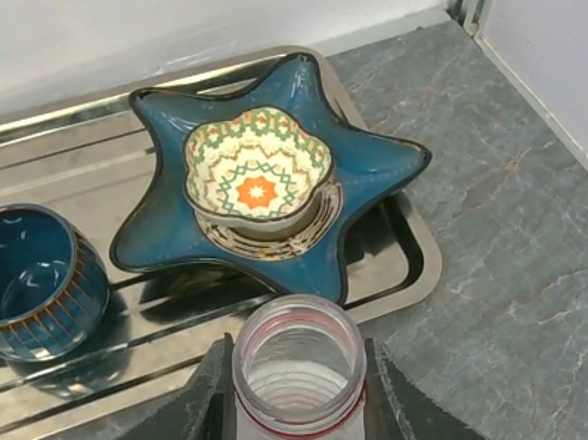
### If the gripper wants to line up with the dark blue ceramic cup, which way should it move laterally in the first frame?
Left

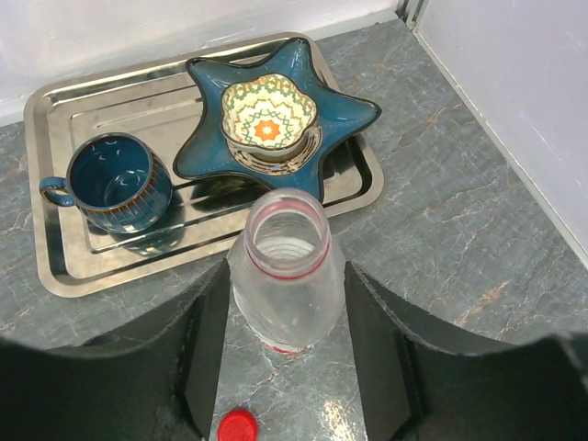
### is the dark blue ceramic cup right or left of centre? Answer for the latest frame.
Left

